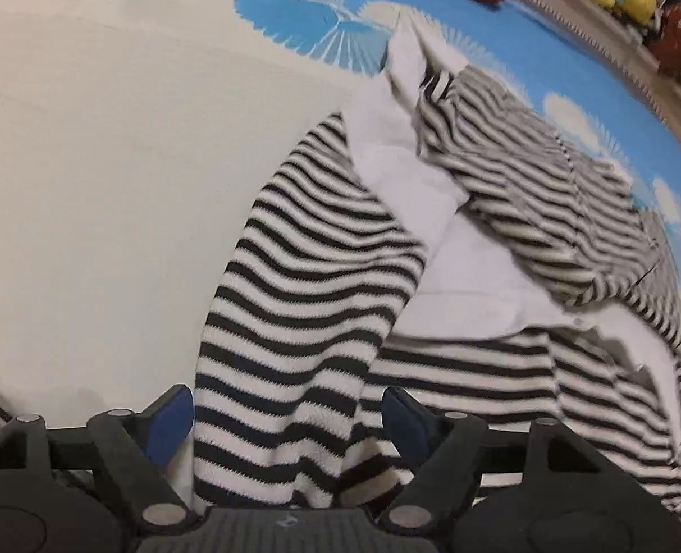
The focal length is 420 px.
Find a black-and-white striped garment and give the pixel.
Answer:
(313, 300)

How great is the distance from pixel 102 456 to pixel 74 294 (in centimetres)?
13.6

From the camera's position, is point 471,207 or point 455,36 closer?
point 471,207

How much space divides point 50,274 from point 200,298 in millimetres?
81

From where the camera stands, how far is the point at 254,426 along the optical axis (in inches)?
6.17

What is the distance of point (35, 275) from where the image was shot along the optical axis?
0.559 feet

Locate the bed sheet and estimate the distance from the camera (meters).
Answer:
(49, 170), 0.200 meters

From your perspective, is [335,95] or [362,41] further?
[362,41]

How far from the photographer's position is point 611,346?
0.25 metres

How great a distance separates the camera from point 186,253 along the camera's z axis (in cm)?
20.9

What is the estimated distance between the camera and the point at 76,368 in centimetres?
16.0

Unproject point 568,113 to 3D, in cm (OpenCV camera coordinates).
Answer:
(37.4, -26.3, 56.5)

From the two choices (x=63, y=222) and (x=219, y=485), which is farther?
(x=63, y=222)

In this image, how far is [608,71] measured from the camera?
0.95m

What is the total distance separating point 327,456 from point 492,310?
13.9cm

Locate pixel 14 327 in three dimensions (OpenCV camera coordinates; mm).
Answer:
(-155, 23, 154)

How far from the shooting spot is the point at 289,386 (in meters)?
0.17

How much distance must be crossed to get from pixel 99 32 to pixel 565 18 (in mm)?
1430

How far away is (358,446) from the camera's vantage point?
17.1 centimetres
